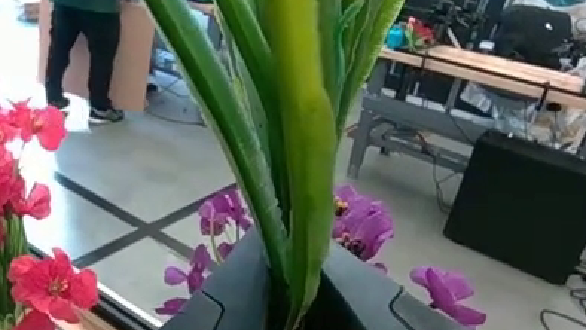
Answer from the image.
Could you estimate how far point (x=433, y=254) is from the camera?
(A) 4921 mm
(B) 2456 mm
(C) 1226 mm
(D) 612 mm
(B) 2456 mm
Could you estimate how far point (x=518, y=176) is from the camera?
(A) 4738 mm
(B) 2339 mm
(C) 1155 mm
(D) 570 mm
(B) 2339 mm
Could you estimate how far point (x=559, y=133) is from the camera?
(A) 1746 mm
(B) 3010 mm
(B) 3010 mm
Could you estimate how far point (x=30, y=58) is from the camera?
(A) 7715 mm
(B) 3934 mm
(B) 3934 mm
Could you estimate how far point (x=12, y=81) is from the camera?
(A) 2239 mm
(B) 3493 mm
(B) 3493 mm
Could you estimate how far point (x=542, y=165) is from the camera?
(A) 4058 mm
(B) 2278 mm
(B) 2278 mm
